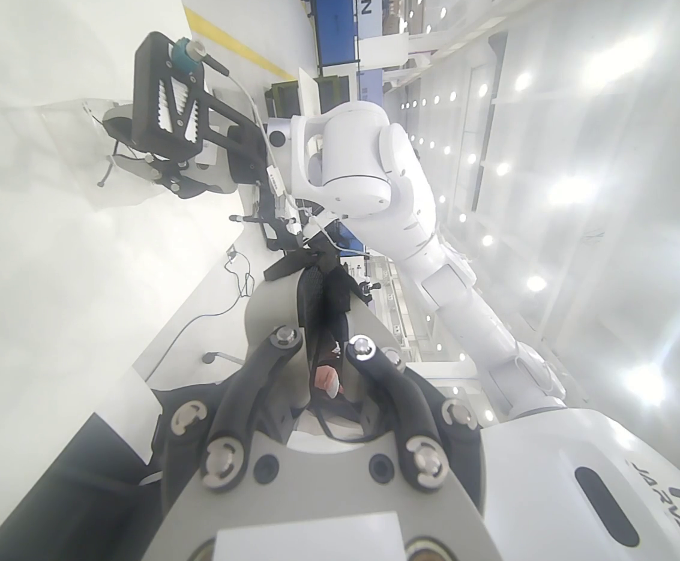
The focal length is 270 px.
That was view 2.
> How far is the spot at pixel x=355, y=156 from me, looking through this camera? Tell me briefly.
About 0.262 m from the camera.
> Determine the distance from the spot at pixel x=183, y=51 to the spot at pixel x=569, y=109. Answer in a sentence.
I'd say 5.157 m.
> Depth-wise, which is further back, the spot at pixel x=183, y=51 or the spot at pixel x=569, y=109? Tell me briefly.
Probably the spot at pixel x=569, y=109.
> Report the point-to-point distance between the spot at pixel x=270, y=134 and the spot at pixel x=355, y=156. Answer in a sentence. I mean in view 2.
I'd say 0.084 m.
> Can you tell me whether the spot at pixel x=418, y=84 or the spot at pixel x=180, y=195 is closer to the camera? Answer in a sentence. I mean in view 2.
The spot at pixel x=180, y=195 is closer to the camera.
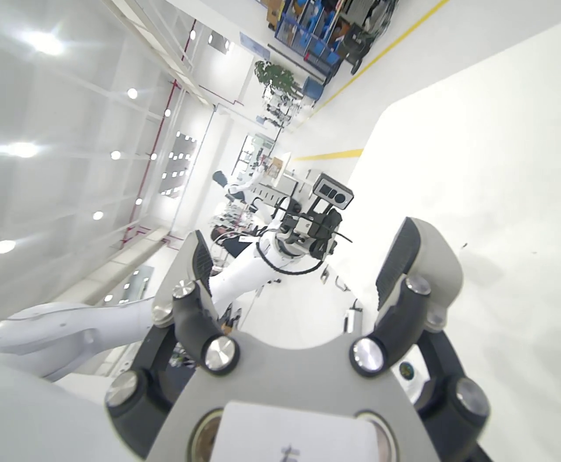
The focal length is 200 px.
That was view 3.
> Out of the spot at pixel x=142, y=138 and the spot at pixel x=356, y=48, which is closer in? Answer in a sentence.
That's the spot at pixel x=356, y=48.
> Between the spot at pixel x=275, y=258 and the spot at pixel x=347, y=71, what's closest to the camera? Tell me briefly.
The spot at pixel x=275, y=258, by the look of it.
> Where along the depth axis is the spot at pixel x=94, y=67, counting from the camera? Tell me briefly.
About 3.983 m from the camera.
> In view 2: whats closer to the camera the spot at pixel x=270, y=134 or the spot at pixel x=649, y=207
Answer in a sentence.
The spot at pixel x=270, y=134 is in front.
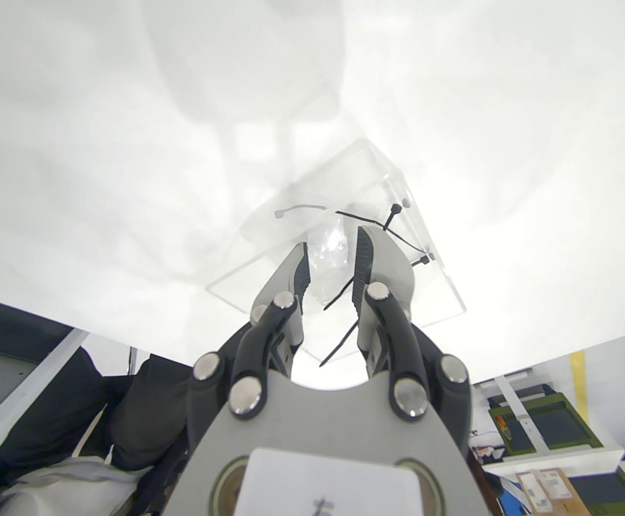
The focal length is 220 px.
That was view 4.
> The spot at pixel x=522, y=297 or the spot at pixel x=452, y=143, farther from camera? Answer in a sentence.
I think the spot at pixel x=522, y=297.
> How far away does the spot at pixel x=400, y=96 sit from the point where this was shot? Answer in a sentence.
It's about 0.092 m away.
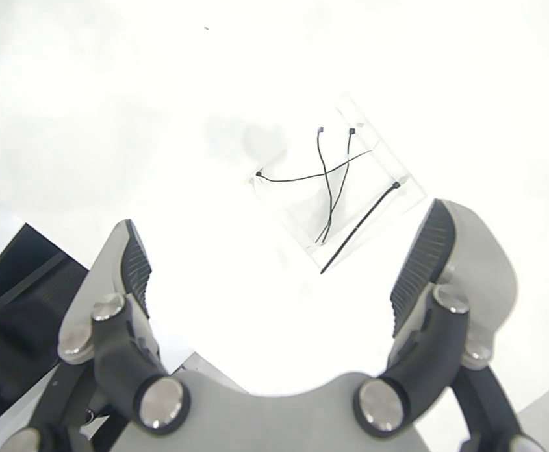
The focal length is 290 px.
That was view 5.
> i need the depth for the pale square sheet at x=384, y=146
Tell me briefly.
Somewhere near 0.227 m.
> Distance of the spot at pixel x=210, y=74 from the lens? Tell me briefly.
0.217 m or so.
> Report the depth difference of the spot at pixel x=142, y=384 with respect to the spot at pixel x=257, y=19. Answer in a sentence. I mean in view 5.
That's about -0.135 m.
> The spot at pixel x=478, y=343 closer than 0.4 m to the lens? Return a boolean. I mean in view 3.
true
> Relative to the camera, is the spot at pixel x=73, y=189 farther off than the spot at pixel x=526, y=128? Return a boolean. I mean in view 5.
true
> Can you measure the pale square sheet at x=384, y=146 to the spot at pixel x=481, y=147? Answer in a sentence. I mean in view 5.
It comes to 0.076 m.
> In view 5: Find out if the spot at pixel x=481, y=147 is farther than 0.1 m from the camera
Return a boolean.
true
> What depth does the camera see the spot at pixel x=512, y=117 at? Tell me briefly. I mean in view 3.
0.321 m, roughly.
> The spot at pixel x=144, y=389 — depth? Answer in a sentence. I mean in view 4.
I'd estimate 0.587 m.
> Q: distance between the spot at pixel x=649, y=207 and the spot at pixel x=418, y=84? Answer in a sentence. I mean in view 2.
They're about 4.851 m apart.
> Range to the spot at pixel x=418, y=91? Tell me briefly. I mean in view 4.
Close to 0.091 m.
